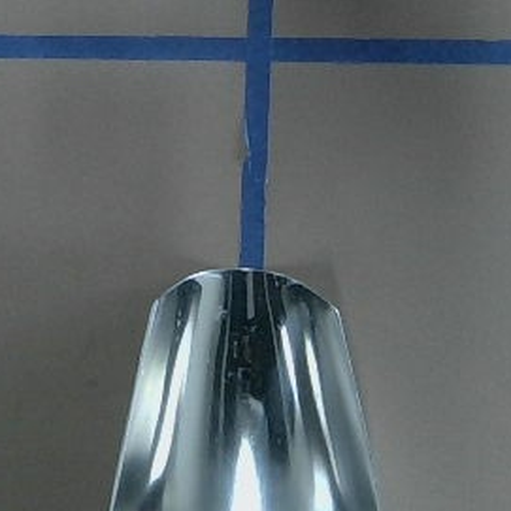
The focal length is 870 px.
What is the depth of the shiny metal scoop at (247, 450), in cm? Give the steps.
Real size ≈ 9.3 cm
Edges: (121, 450), (368, 450)
Apparent size = 368 - 121 = 247 px
Depth = focal length × real size / apparent size = 870 × 9.3 / 247 = 32.8 cm
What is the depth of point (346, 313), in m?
0.35
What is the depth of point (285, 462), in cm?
32.1
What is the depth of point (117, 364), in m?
0.36
